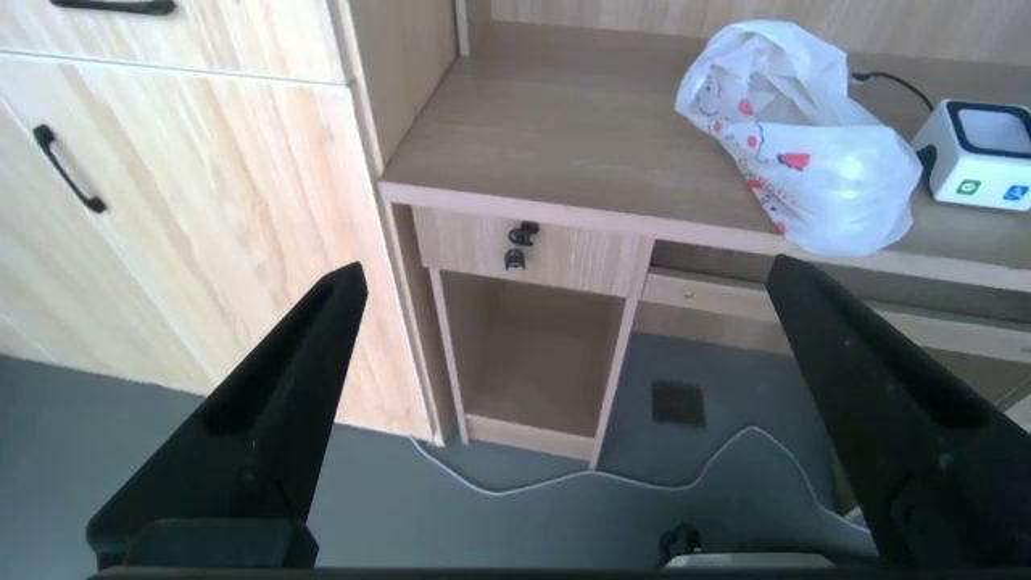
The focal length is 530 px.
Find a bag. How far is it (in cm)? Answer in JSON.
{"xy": [828, 166], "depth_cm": 47.4}
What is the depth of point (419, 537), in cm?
98.5
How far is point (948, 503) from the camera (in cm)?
7.6
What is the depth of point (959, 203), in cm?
57.6
